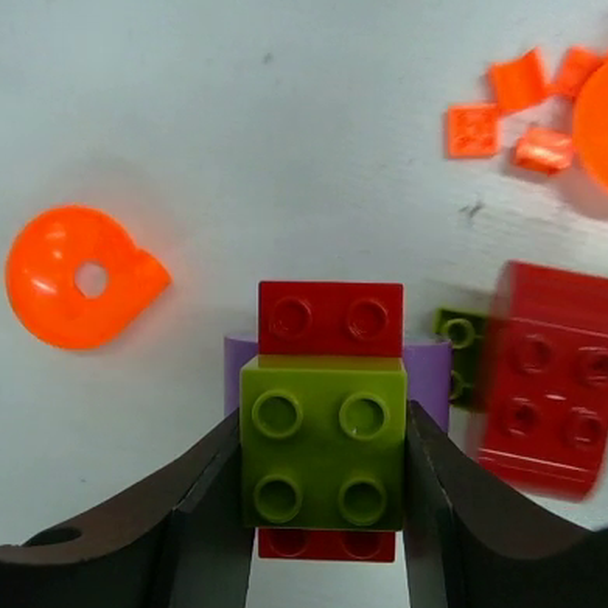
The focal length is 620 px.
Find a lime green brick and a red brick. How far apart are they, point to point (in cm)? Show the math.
Lime green brick: pixel (322, 454), depth ≈ 11.7 cm
Red brick: pixel (330, 317), depth ≈ 13.2 cm
Difference across the image ≈ 2.7 cm
Depth difference = 13.2 - 11.7 = 1.5 cm
Straight-line distance = √(difference across the image² + depth difference²) = √(2.7² + 1.5²) = 3.1 cm
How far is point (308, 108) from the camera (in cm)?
20.9
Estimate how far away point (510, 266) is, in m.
0.17
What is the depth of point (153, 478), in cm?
9.8
